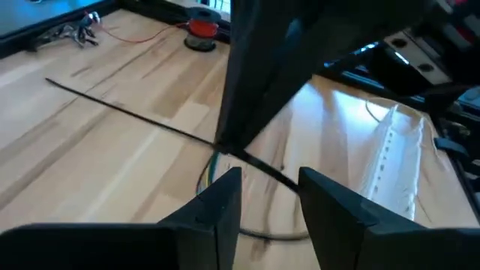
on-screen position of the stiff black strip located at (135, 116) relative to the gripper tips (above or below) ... above
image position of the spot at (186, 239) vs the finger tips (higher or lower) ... lower
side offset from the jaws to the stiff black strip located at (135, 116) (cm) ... left 16.1
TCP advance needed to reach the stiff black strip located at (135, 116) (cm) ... 23.2
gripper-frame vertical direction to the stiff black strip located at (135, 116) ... down
